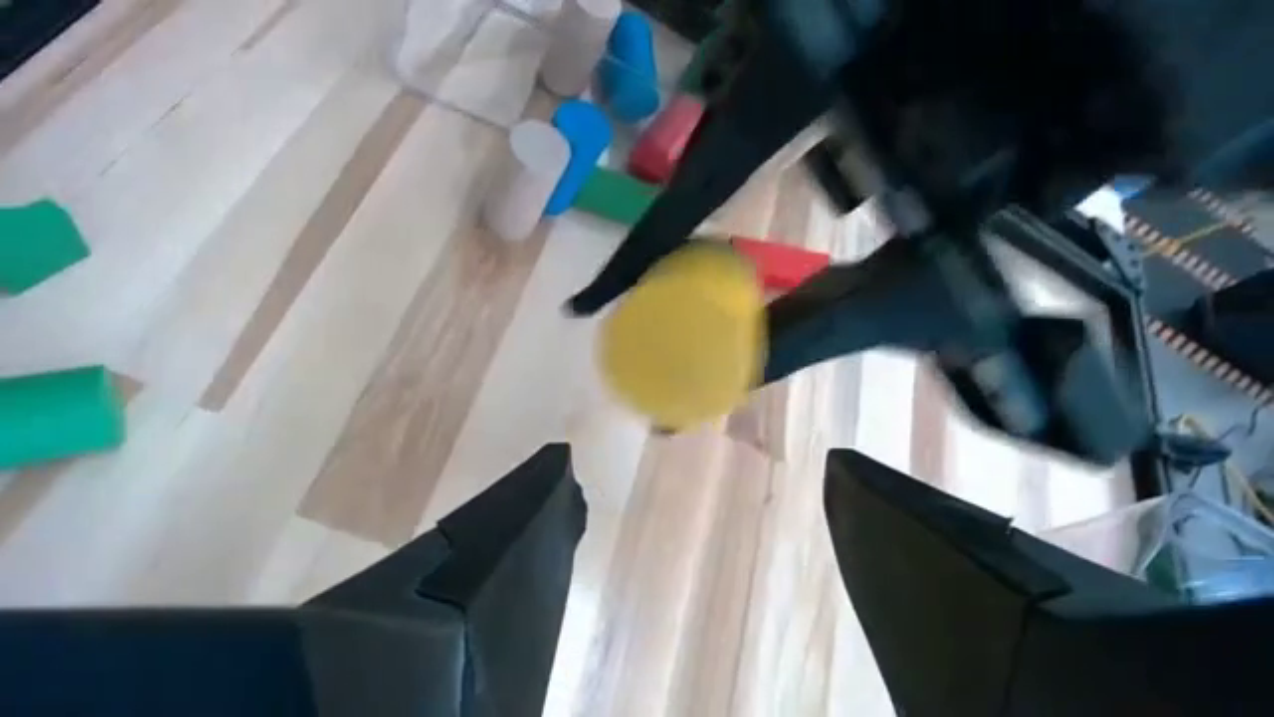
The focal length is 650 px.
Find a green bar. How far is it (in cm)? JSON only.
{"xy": [60, 407], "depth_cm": 21.4}
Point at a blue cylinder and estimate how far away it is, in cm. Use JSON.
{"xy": [582, 122], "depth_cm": 31.7}
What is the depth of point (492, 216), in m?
0.337
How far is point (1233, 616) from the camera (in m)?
0.041
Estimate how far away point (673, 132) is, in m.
0.384
